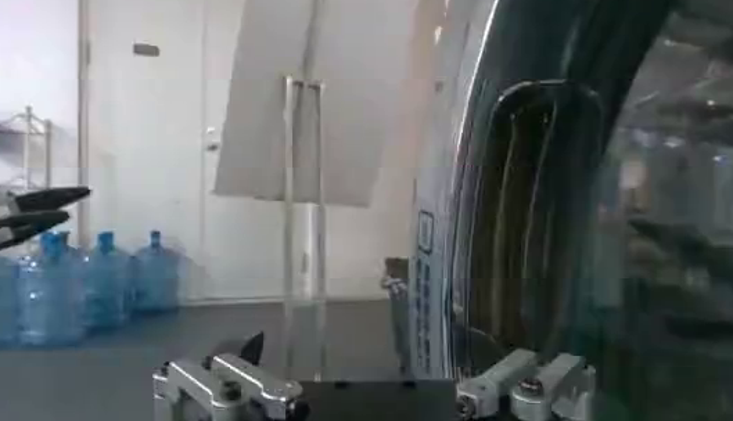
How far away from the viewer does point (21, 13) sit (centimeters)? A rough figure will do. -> 257 centimeters.
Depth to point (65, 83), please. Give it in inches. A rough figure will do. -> Its depth is about 104 inches.
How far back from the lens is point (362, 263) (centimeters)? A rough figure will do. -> Its depth is about 300 centimeters.
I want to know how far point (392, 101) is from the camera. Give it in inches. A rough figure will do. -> The camera is 64 inches from point (392, 101).
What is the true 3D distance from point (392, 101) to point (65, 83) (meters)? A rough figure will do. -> Close to 2.14 meters.
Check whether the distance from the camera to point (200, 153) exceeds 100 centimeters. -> yep
